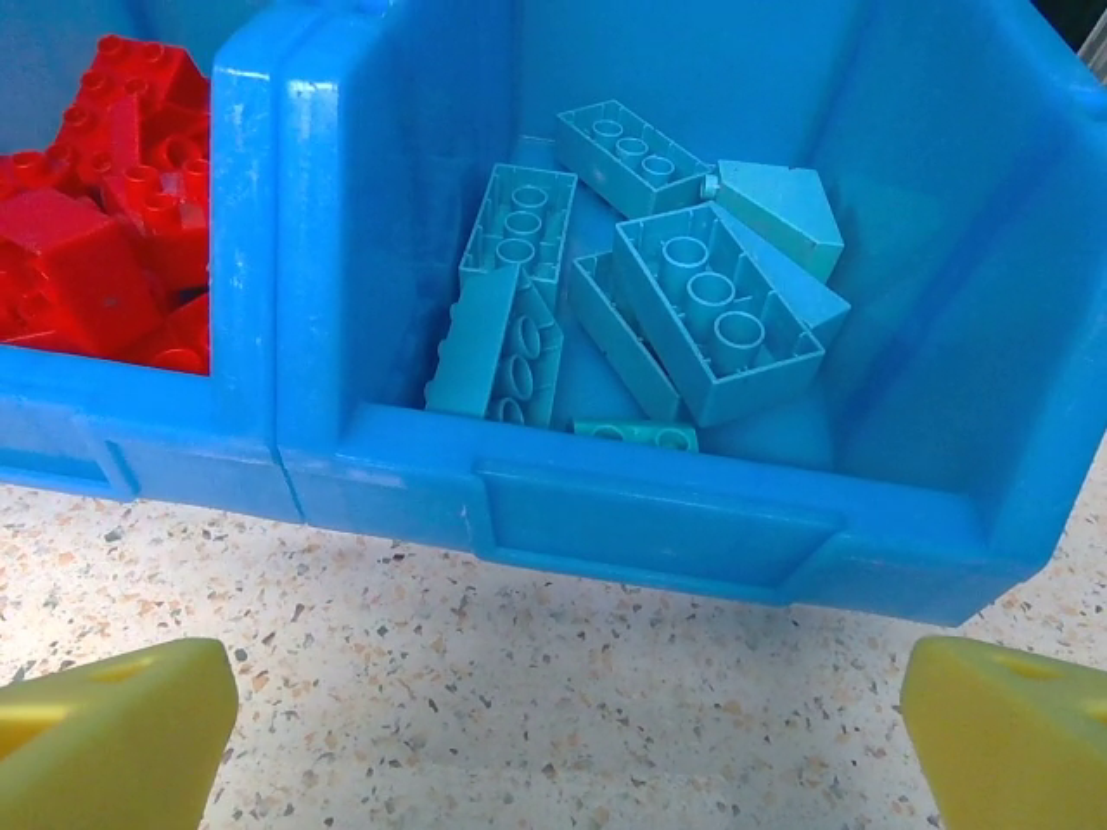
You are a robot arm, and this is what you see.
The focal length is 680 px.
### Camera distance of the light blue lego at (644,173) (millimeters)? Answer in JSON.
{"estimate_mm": 260}

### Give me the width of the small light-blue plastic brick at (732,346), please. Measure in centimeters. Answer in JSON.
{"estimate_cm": 3.7}

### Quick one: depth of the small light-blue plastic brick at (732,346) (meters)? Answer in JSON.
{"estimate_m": 0.169}

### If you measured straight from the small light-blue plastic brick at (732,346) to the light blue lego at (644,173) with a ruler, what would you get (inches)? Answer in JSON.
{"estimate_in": 4.7}

